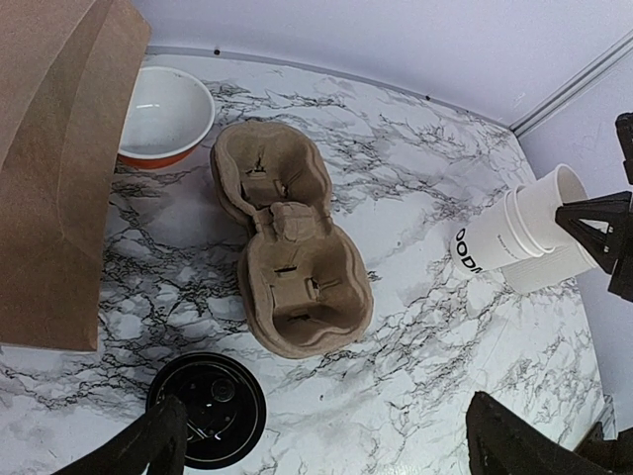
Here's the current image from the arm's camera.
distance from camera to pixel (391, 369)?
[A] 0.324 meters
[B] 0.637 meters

[A]

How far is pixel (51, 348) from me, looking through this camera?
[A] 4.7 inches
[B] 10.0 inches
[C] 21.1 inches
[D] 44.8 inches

[A]

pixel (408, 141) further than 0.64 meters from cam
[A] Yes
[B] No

[B]

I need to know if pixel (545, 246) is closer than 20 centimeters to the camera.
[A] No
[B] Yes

[A]

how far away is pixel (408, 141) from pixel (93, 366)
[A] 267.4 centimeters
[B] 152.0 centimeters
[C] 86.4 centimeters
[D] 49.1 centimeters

[D]

